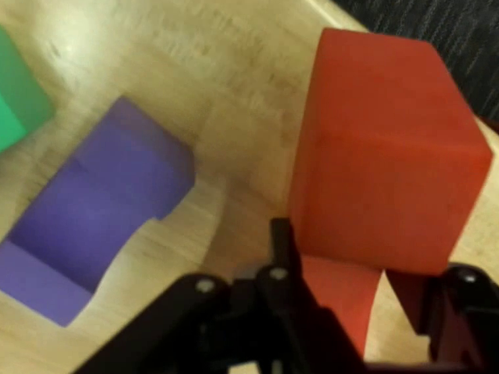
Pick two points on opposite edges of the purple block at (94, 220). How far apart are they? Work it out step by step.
True size ≈ 3.5 cm
Edge pixels: (48, 181), (123, 245)
Apparent size = √((123 - 48)² + (245 - 181)²) = 99 px
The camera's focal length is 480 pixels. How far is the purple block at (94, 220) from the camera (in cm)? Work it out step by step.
Depth = focal length · true size / apparent size = 480 · 3.5 / 99 = 17.0 cm
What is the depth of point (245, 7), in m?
0.18
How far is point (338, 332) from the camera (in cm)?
9.5
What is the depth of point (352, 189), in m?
0.11
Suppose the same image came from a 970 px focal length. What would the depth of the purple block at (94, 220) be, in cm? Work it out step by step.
Depth = focal length · true size / apparent size = 970 · 3.5 / 99 = 34.3 cm
